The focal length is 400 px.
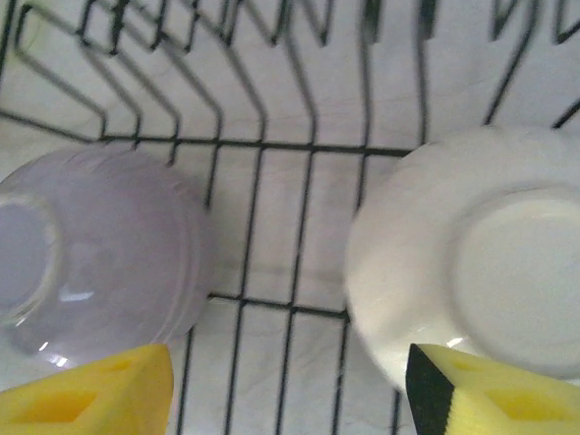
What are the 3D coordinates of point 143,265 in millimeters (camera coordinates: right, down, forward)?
(-61, 20, 165)

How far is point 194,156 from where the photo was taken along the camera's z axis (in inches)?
9.40

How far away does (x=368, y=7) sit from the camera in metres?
0.216

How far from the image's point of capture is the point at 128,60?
0.848 ft

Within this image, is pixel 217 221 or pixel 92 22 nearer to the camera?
pixel 217 221

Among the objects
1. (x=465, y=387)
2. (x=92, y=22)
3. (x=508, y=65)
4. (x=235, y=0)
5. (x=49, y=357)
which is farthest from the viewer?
(x=92, y=22)

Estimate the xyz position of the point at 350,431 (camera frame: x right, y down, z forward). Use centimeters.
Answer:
(3.0, 10.6, 19.8)

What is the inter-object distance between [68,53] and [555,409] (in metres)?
0.325

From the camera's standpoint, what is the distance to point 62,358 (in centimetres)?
15.6

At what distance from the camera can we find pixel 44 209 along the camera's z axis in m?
0.151

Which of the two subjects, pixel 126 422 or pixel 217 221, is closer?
pixel 126 422

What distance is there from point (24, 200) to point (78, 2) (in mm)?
199

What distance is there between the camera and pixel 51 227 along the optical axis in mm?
150

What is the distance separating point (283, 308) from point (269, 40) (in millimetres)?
154

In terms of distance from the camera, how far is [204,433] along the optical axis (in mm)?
218

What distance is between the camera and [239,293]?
0.221 m

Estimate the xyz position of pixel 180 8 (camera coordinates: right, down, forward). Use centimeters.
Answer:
(-7.0, -13.4, 25.3)

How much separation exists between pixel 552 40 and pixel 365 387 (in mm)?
191

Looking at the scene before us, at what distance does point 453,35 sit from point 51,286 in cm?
21.8

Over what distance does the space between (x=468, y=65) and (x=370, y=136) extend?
0.059 m

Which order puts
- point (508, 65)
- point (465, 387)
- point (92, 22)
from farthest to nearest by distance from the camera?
point (92, 22) → point (508, 65) → point (465, 387)

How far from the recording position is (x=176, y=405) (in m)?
0.224

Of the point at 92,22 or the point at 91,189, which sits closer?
the point at 91,189
